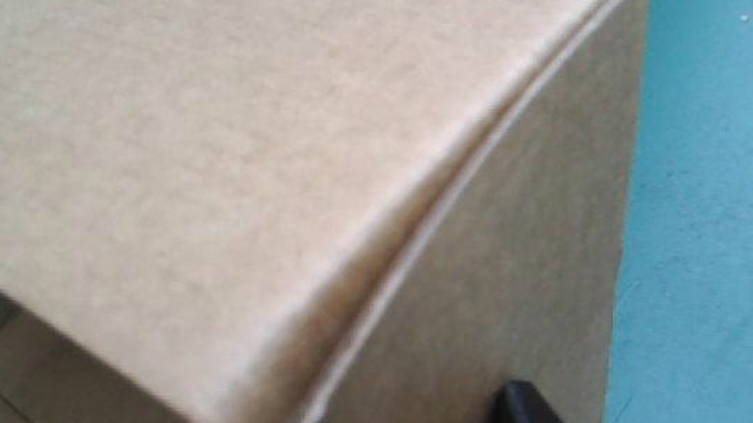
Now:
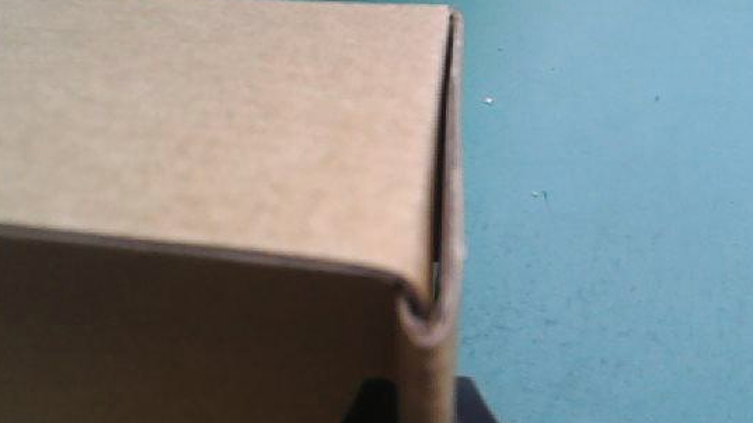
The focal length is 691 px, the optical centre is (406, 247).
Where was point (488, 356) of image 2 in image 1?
[716, 240]
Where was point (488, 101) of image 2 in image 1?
[743, 19]
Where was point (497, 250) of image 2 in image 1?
[737, 150]
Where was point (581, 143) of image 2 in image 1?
out of view
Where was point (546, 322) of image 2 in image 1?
out of view
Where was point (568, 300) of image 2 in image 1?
out of view
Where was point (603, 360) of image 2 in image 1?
out of view
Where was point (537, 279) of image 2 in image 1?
out of view
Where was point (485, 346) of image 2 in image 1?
[714, 231]
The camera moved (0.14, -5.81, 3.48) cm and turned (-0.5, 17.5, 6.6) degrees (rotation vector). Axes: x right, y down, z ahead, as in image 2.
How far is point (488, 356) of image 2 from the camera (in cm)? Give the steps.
Same point in image 1: (716, 240)
Lens distortion: small
With the camera's turn undone = (716, 240) rotated by (0.5, -17.5, -6.6) degrees = (484, 214)
Disparity in y = 214 - 356 = -142 px
Pixels from centre = 214 - 247 = -33 px
Depth = (focal length * move down - pixels from centre * move ahead) / disparity = (691 * (-5.81) - (-33) * 3.48) / (-142) = (-4014.71 - (-114.84)) / (-142) = -3899.87 / (-142) = 27.5 cm
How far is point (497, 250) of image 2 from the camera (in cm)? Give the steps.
Same point in image 1: (737, 150)
Lens distortion: small
With the camera's turn undone = (737, 150) rotated by (0.5, -17.5, -6.6) degrees = (493, 130)
Disparity in y = 130 - 250 = -120 px
Pixels from centre = 130 - 247 = -117 px
Depth = (focal length * move down - pixels from centre * move ahead) / disparity = (691 * (-5.81) - (-117) * 3.48) / (-120) = (-4014.71 - (-407.16)) / (-120) = -3607.55 / (-120) = 30.1 cm
